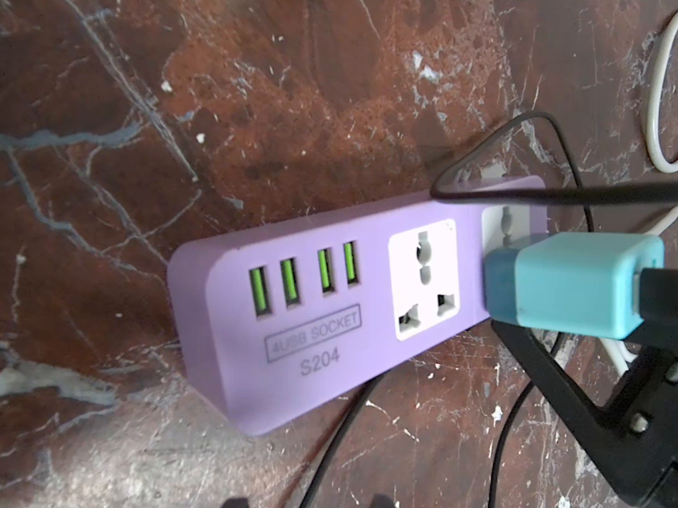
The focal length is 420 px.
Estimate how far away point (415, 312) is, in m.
0.142
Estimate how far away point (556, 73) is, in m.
0.232
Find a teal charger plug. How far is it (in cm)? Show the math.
Position in the image: (561, 281)
Opposite edges: (570, 333), (575, 232)
Apparent size = √((575 − 570)² + (333 − 232)²) = 101 px
True size ≈ 3.4 cm
Depth = focal length × true size ÷ apparent size = 420 × 3.4 ÷ 101 = 14.1 cm
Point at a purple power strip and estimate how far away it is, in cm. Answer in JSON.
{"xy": [281, 360], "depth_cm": 11.3}
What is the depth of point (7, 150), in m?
0.100
